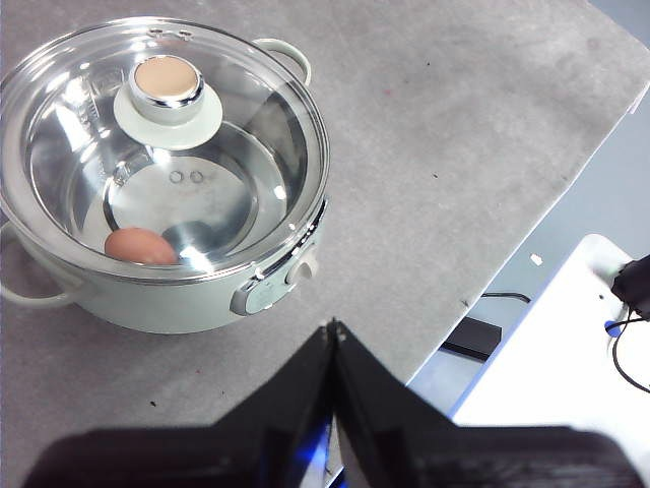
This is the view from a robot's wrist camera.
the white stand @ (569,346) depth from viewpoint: 491 mm
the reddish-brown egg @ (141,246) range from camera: 332 mm
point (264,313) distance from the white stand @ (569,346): 322 mm
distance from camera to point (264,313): 447 mm
